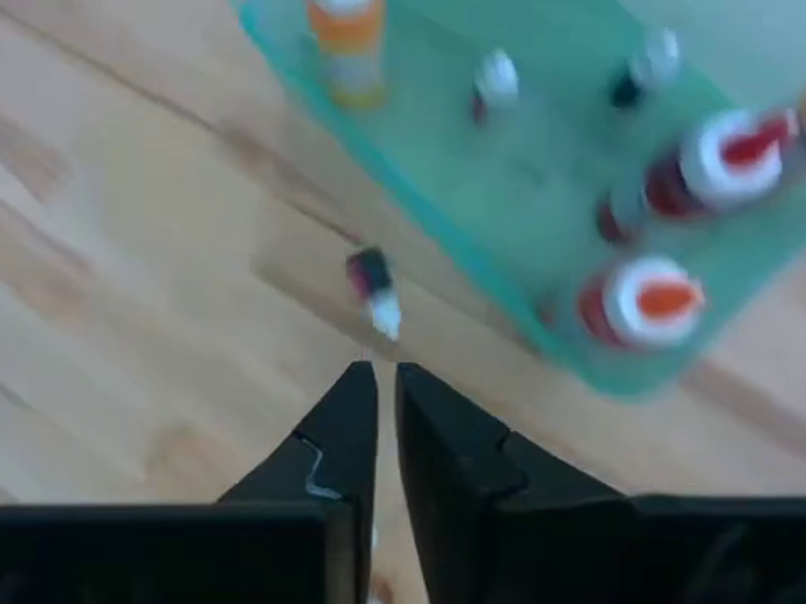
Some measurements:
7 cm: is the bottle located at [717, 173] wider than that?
Nope
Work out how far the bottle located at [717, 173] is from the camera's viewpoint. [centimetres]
~19.2 cm
